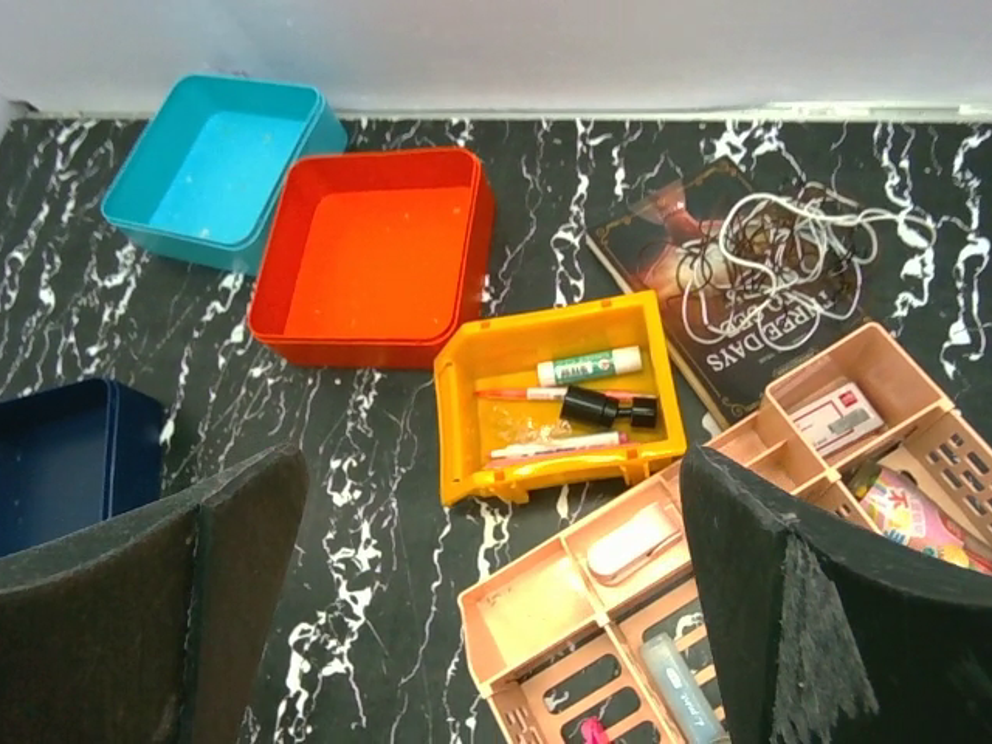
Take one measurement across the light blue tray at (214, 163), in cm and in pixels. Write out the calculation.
Actual size ≈ 21.2 cm
Opposite edges: (160, 254), (284, 82)
Apparent size = √((284 − 160)² + (254 − 82)²) = 212 px
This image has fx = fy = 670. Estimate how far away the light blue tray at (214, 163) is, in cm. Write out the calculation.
Distance from the camera = focal length × actual size / apparent size = 670 × 21.2 / 212 = 67.0 cm
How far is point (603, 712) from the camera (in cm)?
45.1
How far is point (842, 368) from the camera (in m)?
0.459
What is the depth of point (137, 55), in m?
0.718
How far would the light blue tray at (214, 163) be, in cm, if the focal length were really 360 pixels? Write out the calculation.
Distance from the camera = focal length × actual size / apparent size = 360 × 21.2 / 212 = 36.0 cm
